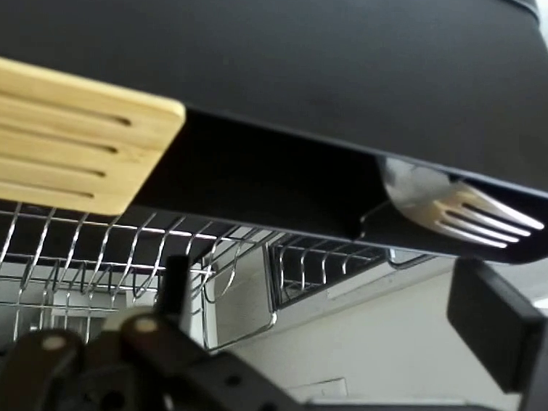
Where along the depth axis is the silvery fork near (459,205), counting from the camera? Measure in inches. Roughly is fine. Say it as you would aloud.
eight inches
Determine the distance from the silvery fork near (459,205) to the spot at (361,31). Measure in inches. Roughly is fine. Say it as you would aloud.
three inches
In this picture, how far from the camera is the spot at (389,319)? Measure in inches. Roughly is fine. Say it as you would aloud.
twenty-five inches
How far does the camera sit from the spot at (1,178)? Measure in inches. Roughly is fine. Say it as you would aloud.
six inches
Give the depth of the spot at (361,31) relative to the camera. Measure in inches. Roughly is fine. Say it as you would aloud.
seven inches
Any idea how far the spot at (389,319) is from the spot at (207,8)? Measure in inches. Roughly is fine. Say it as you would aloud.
twenty-two inches
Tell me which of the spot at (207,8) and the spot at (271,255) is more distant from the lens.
the spot at (271,255)
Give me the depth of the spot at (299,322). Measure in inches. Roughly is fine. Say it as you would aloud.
thirty inches
